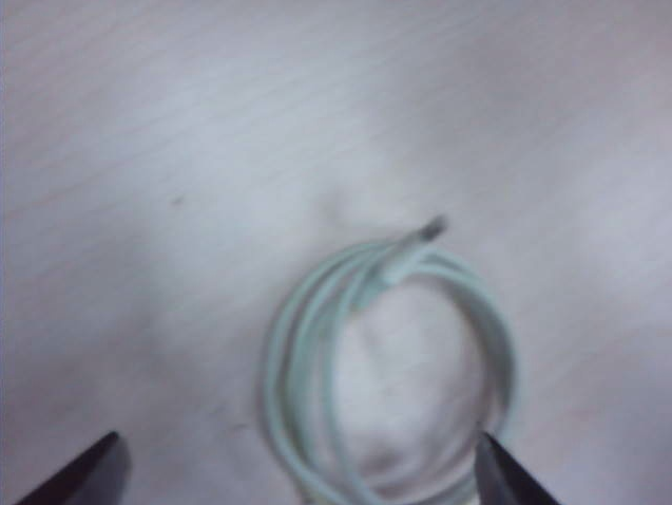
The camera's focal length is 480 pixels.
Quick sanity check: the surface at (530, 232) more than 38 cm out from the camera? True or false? False.
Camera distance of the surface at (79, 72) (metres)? 0.119 m.
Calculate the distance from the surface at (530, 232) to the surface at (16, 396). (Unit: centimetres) 15.5 cm.
